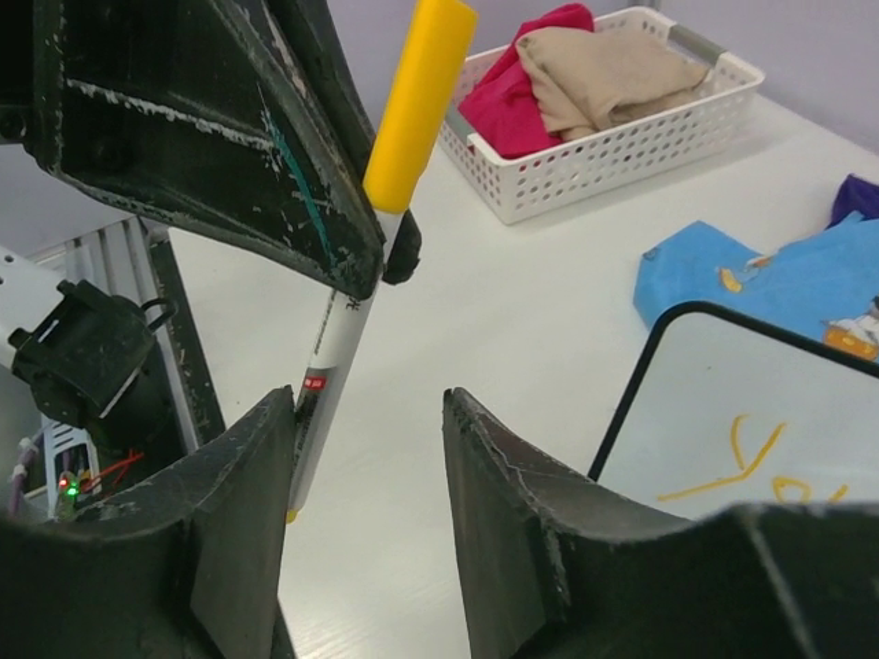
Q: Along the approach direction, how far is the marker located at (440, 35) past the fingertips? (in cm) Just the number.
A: 2.7
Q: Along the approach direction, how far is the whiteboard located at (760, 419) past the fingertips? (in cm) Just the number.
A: 5.8
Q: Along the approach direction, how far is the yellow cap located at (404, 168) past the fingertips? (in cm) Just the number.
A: 2.0
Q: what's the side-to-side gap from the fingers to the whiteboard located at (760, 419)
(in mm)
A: right 178
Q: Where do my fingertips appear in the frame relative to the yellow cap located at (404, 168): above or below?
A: below
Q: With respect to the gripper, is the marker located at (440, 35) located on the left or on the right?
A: right
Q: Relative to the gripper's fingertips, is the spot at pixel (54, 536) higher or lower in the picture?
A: lower
